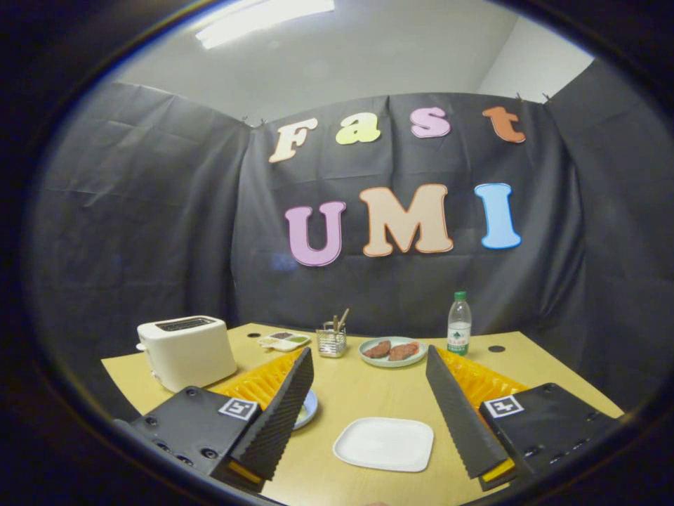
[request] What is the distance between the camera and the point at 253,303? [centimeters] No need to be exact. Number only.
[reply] 112
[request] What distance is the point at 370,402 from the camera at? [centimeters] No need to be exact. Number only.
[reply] 37
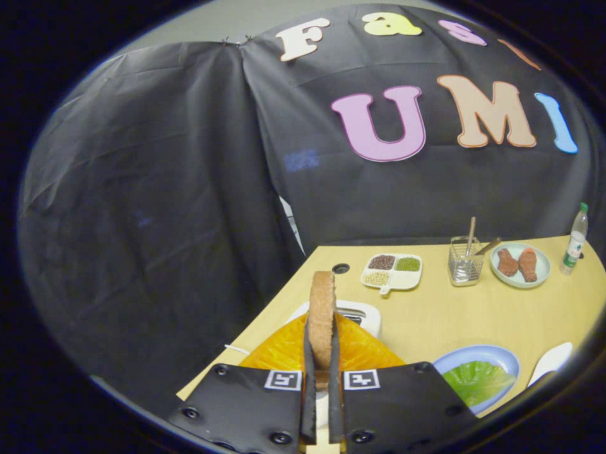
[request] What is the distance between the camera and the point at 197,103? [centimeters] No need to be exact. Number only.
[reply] 56
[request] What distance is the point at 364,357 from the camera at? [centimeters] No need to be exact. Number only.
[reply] 8
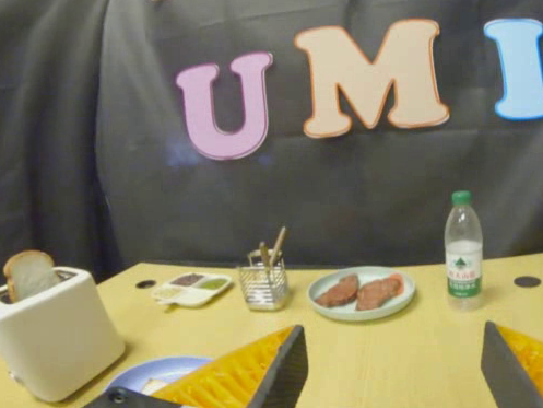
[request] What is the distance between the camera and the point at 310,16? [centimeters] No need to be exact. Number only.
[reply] 86
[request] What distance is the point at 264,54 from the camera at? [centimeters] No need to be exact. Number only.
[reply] 92
